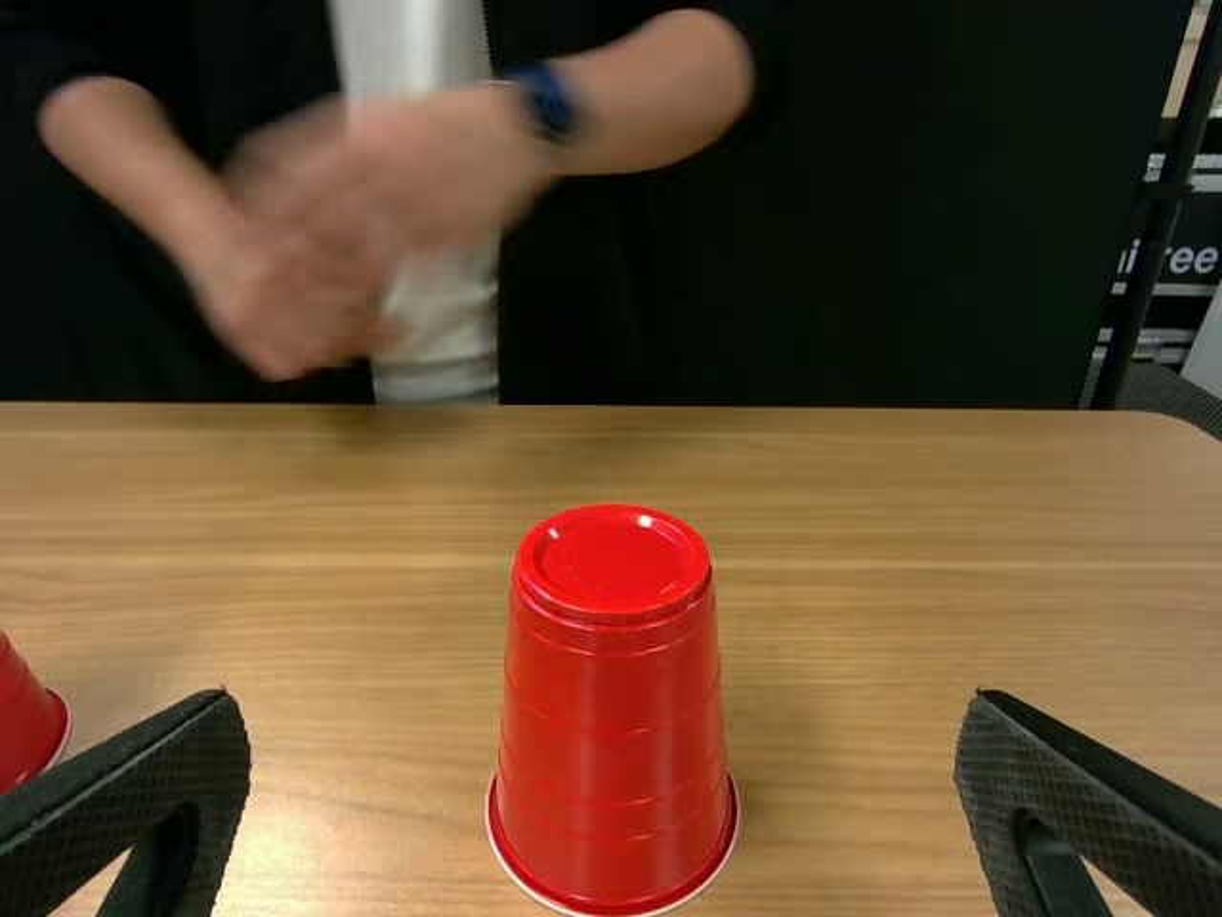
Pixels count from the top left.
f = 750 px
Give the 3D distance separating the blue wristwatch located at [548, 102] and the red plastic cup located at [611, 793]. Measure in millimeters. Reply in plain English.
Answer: I get 347 mm.
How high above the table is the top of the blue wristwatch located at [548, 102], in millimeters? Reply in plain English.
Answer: It reaches 252 mm.
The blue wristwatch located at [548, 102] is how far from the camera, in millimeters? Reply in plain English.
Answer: It's about 402 mm away.
